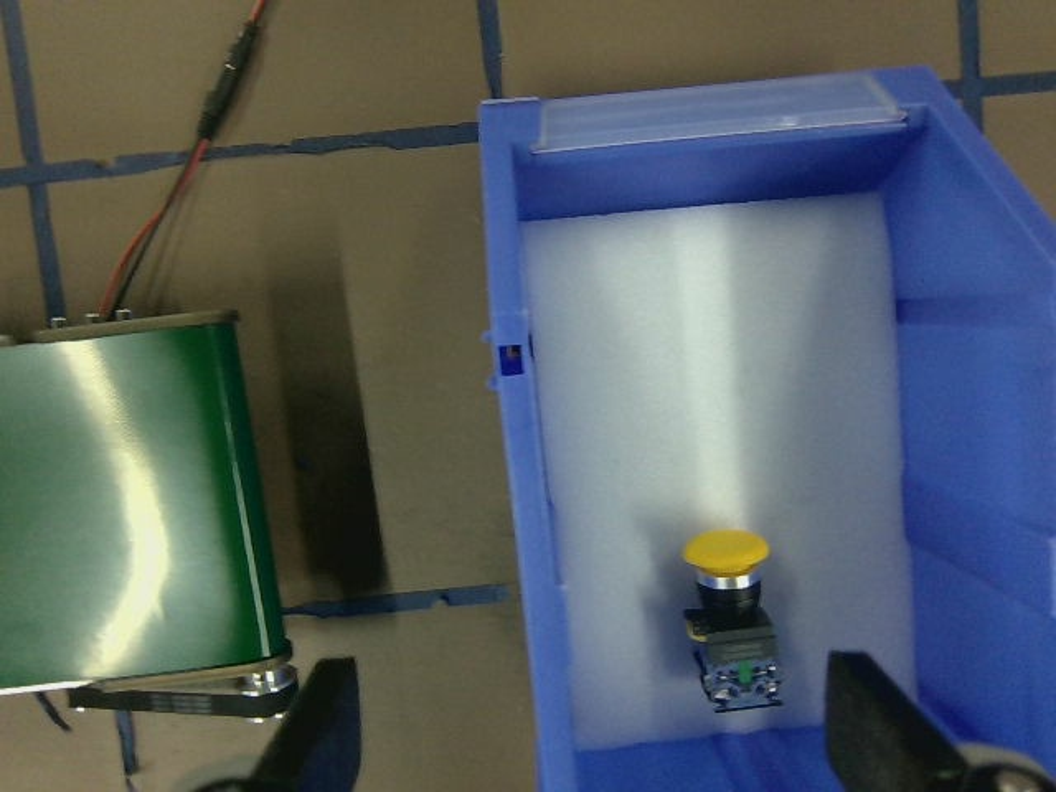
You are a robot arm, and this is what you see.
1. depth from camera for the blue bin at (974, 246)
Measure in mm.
303 millimeters
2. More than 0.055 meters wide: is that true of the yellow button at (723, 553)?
no
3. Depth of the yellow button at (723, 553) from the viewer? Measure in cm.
35.6 centimeters
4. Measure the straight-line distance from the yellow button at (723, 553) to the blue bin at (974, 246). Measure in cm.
16.6 centimeters
